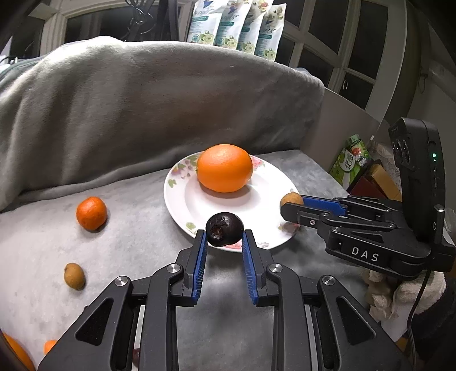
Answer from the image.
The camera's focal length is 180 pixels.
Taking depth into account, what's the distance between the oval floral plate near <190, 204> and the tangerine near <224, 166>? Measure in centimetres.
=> ~6.0 centimetres
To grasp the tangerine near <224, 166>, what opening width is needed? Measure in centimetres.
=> ~7.2 centimetres
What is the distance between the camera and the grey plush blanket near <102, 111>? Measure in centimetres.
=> ~15.9 centimetres
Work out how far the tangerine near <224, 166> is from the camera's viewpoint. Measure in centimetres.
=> ~20.8 centimetres
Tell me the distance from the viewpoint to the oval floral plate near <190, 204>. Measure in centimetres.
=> ~20.8 centimetres
